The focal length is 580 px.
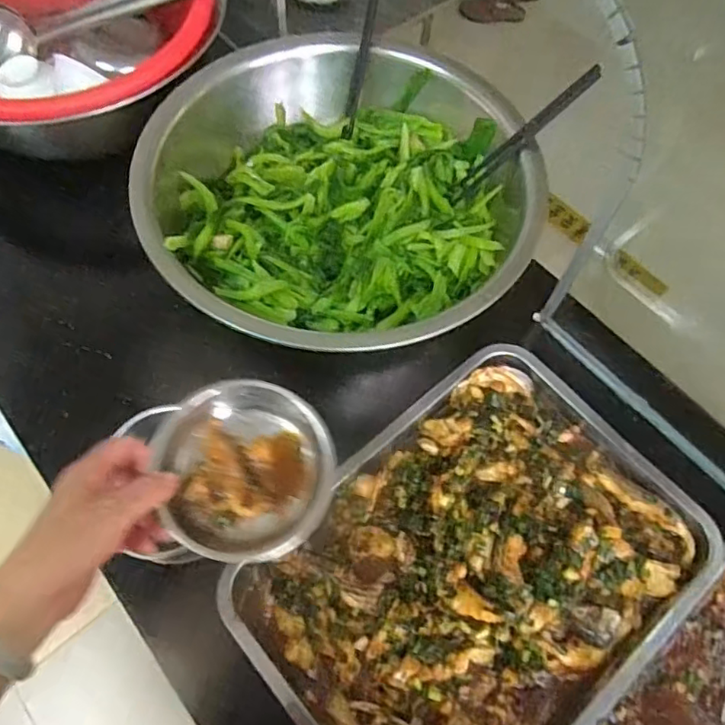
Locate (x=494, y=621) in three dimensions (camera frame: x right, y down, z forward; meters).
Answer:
(0.112, 0.221, 0.502)

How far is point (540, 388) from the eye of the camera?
62.2 cm

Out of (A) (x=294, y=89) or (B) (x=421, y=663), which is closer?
(B) (x=421, y=663)

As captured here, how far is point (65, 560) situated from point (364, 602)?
0.25 metres

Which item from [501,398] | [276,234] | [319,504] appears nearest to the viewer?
[319,504]

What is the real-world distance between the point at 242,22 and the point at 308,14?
0.565 ft

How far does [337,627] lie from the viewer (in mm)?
506

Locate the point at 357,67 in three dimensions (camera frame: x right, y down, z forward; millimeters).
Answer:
(-7, -374, 737)

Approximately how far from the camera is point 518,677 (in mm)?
498

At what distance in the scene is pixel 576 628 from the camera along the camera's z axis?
522mm

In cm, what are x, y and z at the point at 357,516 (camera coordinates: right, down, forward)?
(-0.5, 14.4, 54.9)

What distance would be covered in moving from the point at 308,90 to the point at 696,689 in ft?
2.40

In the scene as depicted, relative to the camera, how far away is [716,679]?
21.40 inches

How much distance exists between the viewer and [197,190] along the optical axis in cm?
66.9

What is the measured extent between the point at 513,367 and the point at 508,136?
0.903 ft

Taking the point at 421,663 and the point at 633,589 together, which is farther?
the point at 633,589

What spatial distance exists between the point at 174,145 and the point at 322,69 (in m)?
0.22

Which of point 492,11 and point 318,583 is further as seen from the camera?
point 492,11

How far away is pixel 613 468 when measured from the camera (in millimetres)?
590

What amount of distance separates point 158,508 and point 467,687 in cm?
30.3

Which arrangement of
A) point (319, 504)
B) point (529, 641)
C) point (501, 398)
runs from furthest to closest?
point (501, 398)
point (529, 641)
point (319, 504)

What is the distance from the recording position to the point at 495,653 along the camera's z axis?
0.51 metres

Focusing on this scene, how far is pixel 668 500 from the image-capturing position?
570mm
